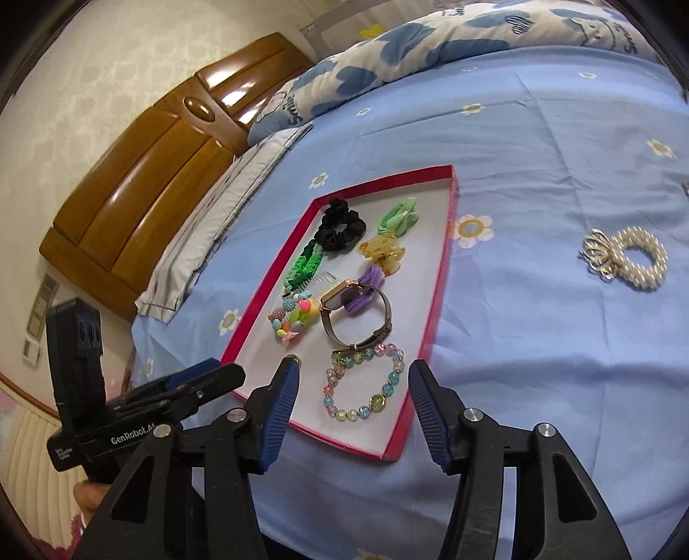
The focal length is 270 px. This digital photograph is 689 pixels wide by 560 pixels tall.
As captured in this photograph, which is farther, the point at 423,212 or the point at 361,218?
the point at 361,218

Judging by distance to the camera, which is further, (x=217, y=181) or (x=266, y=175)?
(x=217, y=181)

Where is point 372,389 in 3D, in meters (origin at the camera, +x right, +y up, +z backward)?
(0.016, -0.068, -0.185)

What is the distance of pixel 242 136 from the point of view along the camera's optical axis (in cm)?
98.8

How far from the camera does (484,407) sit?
0.451ft

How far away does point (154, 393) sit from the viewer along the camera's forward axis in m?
0.17

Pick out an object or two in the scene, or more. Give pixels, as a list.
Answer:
- beaded bracelet [366,386]
- pearl hair tie [629,259]

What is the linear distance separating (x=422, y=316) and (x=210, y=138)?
1.18 m

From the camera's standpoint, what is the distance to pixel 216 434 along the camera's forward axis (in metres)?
0.07

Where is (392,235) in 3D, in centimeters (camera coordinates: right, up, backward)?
(3.8, 5.5, -23.9)

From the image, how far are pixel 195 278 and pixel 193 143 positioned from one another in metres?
0.73

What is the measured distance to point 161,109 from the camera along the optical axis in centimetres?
69.5

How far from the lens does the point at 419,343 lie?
0.19 m

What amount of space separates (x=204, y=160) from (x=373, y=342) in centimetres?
110.3

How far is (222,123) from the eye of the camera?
911 millimetres

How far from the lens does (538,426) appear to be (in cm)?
6.4

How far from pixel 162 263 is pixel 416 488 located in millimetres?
846

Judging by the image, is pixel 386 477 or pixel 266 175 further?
pixel 266 175
